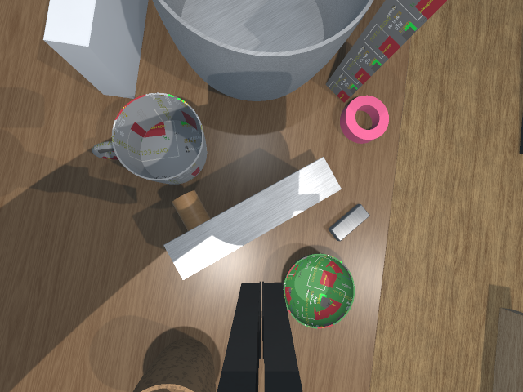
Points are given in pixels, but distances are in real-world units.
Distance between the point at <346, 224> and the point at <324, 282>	0.077 m
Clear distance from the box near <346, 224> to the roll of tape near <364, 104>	0.081 m
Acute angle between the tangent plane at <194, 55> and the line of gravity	4 degrees
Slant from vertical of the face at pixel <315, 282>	90 degrees
